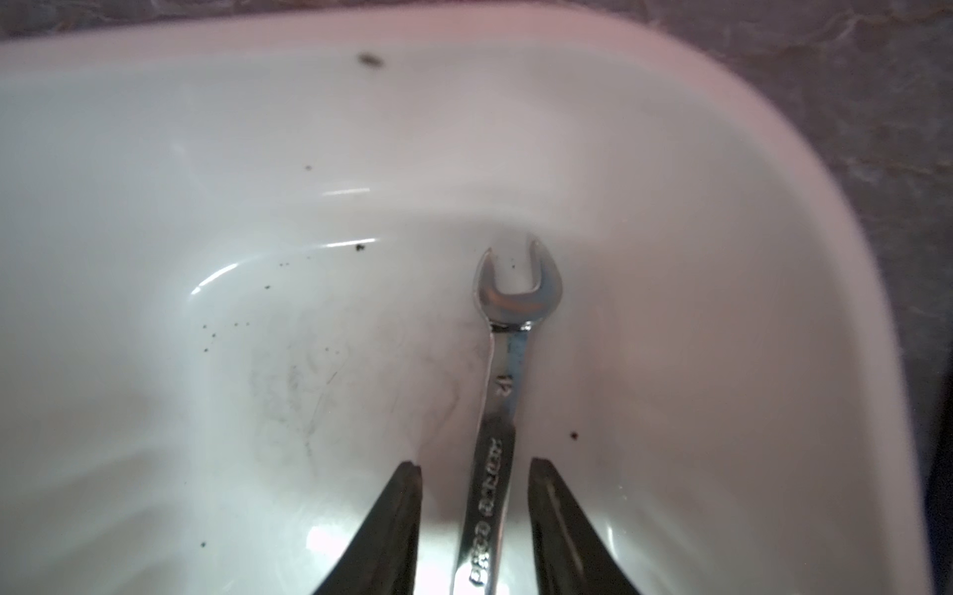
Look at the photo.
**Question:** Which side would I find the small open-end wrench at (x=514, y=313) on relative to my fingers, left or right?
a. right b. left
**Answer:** a.

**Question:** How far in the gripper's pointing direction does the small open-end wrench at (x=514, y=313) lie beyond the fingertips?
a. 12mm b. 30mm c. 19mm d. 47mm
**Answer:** b.

